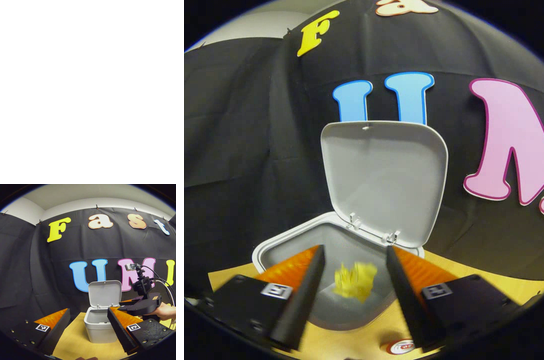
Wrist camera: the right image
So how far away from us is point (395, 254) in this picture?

Maybe 126 millimeters.

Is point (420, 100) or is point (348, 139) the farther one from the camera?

Point (420, 100) sits farther back.

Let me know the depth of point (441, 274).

Depth: 82 millimeters.

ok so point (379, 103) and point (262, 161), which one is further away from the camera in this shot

Point (262, 161) is more distant.

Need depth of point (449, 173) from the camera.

Roughly 345 millimeters from the viewpoint.

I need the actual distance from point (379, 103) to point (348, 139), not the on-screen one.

About 258 millimeters.

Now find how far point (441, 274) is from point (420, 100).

It's about 383 millimeters.

